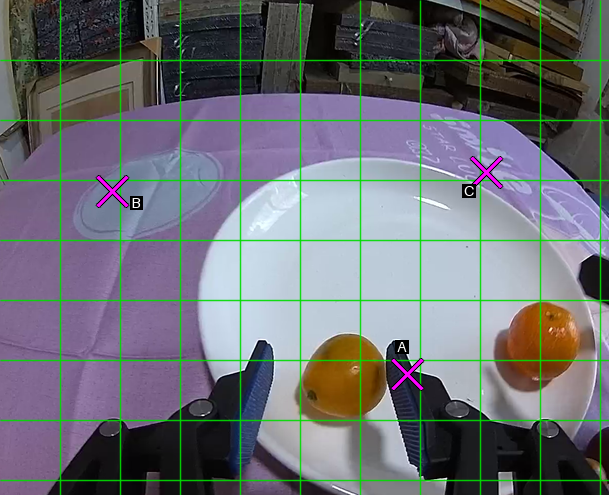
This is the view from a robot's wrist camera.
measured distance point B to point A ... 32.5 cm.
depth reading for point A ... 9.0 cm.
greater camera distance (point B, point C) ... Point C.
